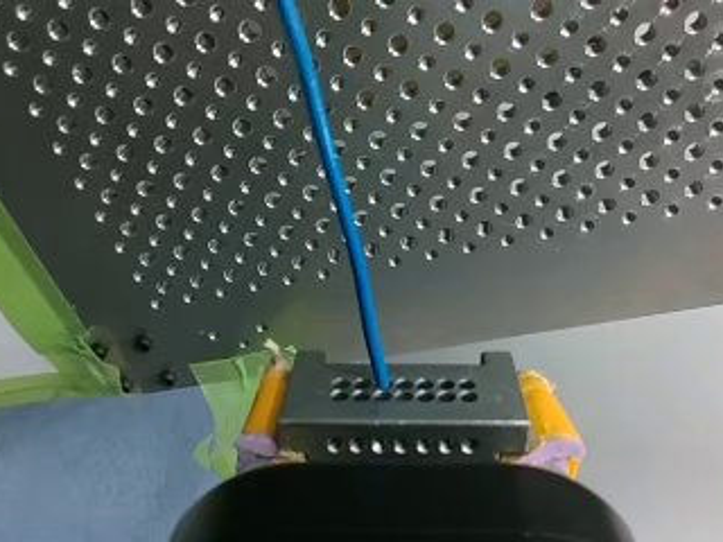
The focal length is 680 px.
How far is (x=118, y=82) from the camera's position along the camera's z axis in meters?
0.313

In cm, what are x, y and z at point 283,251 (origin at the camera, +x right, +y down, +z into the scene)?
(-4.1, -1.0, 36.3)

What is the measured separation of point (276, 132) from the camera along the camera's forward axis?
1.053ft

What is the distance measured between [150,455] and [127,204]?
0.296 metres

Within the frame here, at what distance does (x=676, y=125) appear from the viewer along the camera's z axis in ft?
0.993

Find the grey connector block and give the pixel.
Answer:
(405, 425)

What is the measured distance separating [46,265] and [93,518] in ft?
0.973

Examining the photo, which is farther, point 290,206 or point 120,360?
point 120,360

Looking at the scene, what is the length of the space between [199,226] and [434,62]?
14.7 centimetres

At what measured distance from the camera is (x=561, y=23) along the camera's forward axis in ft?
0.922

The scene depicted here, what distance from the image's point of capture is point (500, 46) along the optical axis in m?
0.289

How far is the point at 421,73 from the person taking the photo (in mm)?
298

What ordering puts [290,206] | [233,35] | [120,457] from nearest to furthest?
1. [233,35]
2. [290,206]
3. [120,457]

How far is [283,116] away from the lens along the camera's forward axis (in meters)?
0.319

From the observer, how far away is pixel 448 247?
0.353 meters

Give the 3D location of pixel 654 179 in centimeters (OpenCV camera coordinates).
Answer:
(13.9, -4.4, 31.9)

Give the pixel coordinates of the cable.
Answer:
(337,193)

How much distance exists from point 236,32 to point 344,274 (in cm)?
13.4

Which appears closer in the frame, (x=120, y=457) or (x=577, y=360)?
(x=577, y=360)
